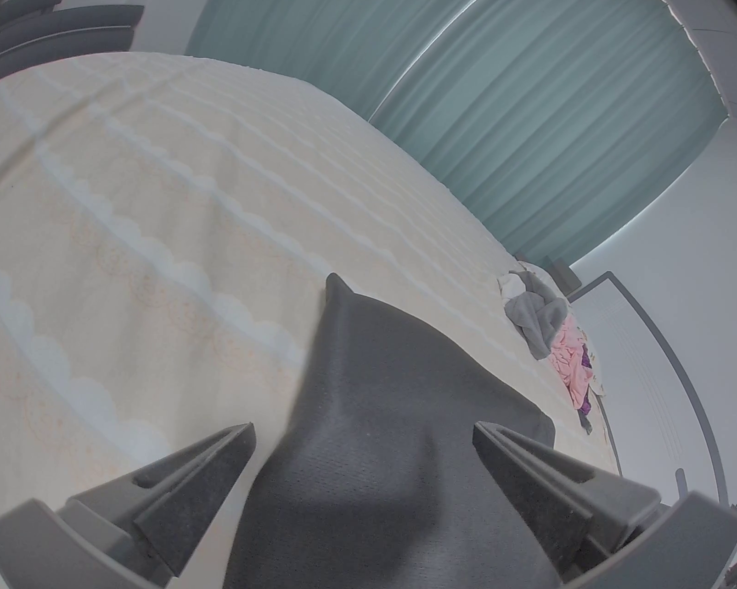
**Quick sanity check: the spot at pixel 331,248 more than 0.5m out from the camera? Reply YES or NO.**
NO.

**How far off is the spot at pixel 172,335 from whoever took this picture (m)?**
0.090

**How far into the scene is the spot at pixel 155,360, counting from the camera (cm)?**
7.9

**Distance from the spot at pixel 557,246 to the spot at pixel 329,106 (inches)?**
67.4

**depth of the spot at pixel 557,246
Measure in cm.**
147.1

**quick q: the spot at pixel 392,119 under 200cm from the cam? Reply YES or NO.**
YES.

